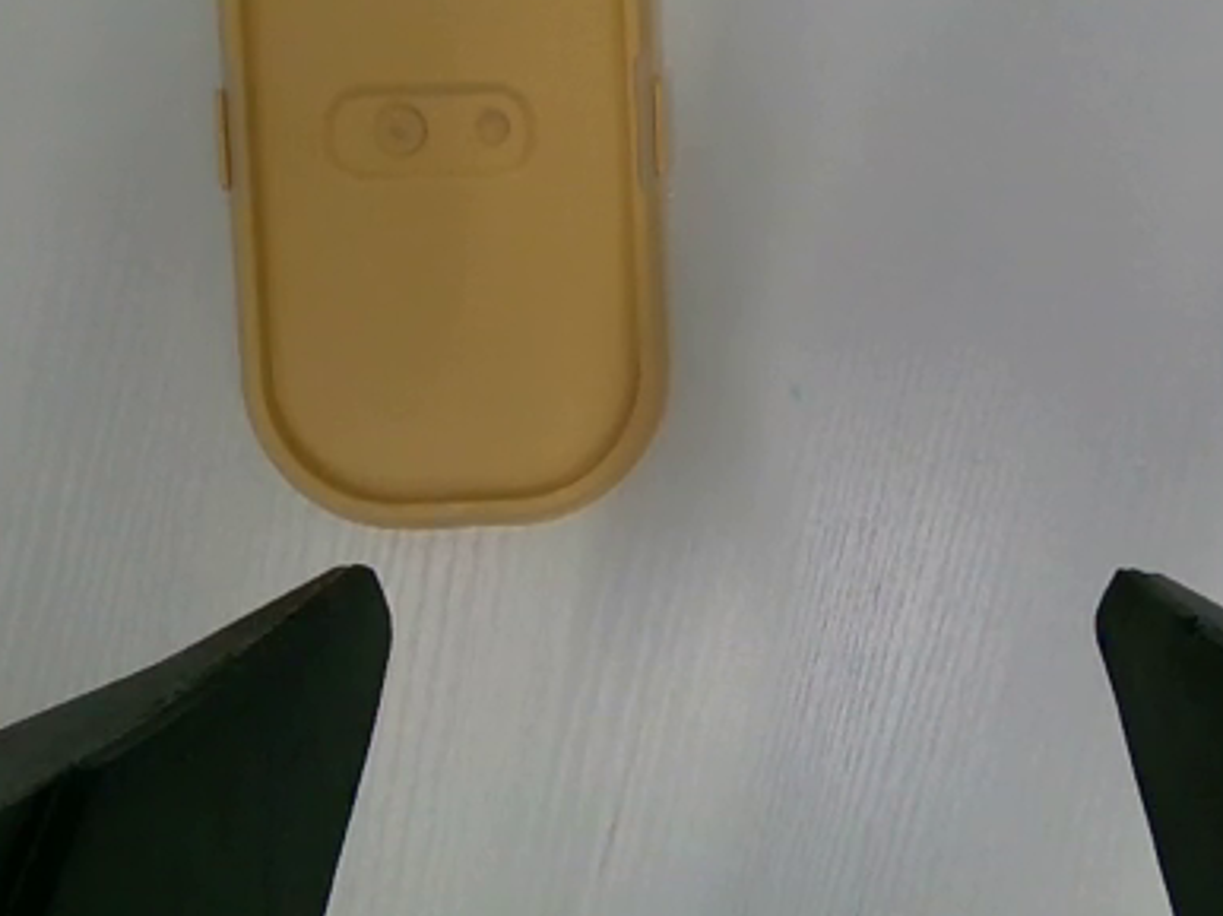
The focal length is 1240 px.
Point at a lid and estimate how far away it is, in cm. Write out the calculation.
Position in the image: (441, 103)
Endpoints: (226, 134), (660, 119)
Span in the image = √((660 − 226)² + (134 − 119)²) = 434 px
True span ≈ 10.1 cm
Depth = focal length × true span / span in the image = 1240 × 10.1 / 434 = 28.9 cm
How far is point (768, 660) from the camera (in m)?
0.31
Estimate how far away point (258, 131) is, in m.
0.29
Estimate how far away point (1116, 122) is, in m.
0.31
